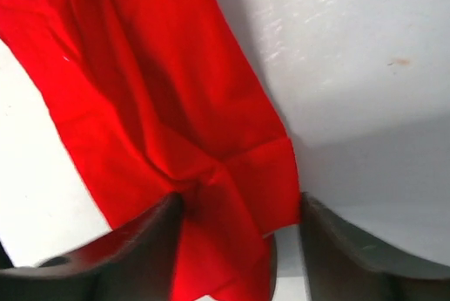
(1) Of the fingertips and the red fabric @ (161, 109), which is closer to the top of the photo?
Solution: the red fabric @ (161, 109)
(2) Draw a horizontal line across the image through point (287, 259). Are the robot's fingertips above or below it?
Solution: above
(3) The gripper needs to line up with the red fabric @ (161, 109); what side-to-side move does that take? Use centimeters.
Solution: 3.1 left
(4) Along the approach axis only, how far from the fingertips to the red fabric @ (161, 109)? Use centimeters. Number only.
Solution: 2.2
